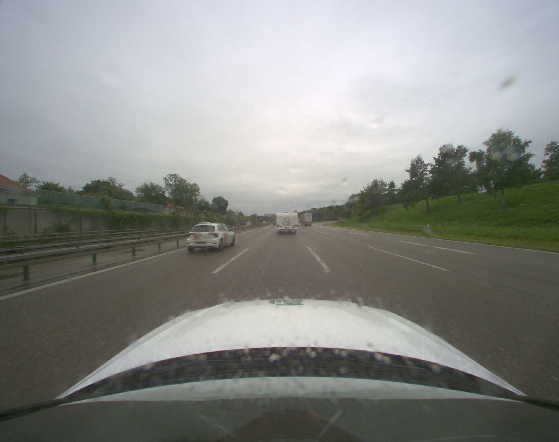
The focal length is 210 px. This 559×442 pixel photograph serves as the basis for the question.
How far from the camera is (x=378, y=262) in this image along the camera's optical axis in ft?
24.9

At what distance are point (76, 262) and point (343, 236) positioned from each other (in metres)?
18.4

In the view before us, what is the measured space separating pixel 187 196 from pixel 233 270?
2616 inches

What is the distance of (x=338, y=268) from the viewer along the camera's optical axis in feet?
21.9

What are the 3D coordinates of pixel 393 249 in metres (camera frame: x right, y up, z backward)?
(5.64, -1.48, -10.72)

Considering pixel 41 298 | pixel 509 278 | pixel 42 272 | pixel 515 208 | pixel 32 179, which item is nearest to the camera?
pixel 41 298

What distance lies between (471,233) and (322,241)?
13991mm

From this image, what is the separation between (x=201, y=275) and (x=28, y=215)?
31.1m

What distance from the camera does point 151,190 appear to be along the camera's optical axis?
64137 mm

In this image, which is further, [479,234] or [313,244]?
[479,234]

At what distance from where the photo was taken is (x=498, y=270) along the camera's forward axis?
6149 mm

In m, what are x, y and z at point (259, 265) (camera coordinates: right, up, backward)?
(-0.82, -1.54, -7.10)

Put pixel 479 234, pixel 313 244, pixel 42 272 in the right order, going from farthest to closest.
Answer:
pixel 479 234 > pixel 313 244 > pixel 42 272

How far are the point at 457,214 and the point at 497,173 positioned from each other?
7.35m

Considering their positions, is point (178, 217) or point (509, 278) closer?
point (509, 278)

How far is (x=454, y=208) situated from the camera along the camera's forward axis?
3385 cm

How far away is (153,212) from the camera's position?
4480 cm

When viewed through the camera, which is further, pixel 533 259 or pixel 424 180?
pixel 424 180

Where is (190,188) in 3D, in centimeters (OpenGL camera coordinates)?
(-2994, 1002, -6744)

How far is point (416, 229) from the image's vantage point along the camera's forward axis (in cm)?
2605

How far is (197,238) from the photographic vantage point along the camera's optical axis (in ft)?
28.4

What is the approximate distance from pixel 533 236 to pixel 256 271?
19.3 metres

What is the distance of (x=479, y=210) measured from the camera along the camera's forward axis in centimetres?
2832
